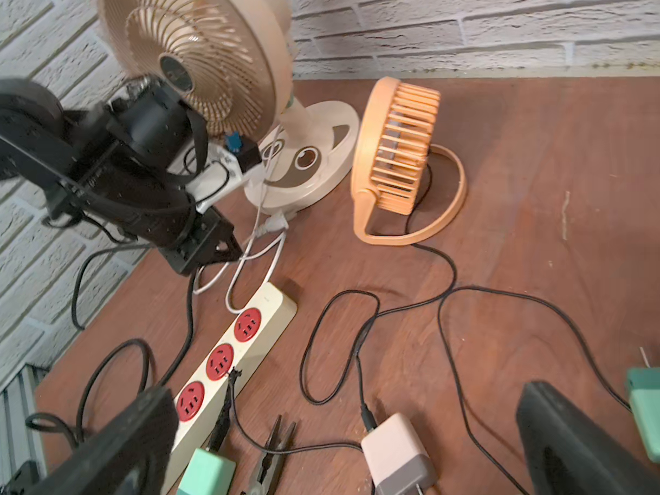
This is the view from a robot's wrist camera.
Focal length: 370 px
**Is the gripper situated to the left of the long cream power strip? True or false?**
False

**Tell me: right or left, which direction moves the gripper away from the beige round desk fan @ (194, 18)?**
right

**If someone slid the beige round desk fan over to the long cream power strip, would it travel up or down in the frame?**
down

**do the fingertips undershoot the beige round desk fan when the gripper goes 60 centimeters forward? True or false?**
False

